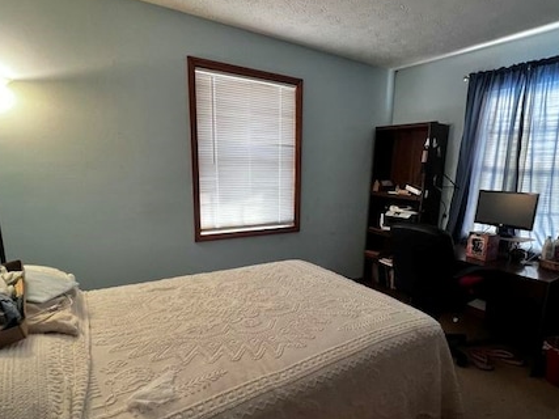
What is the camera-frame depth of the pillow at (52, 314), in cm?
121.3
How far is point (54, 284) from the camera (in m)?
1.389
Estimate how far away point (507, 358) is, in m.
2.496
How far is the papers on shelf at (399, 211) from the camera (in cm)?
354.5
